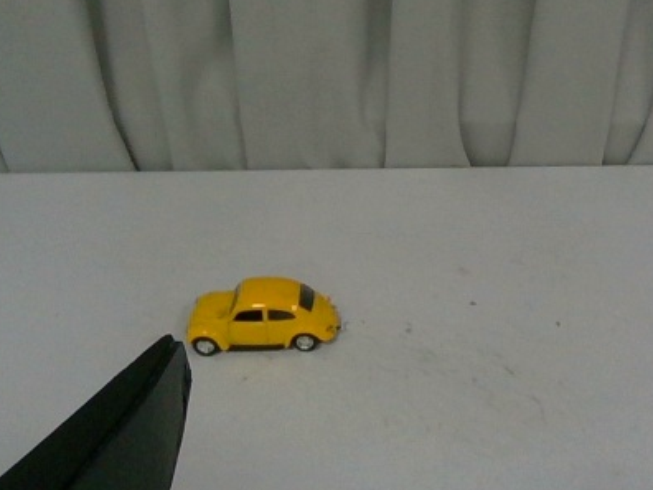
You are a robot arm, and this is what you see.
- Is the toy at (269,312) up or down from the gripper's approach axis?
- down
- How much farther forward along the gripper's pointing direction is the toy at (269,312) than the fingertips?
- 0.258 m
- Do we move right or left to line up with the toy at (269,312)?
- left
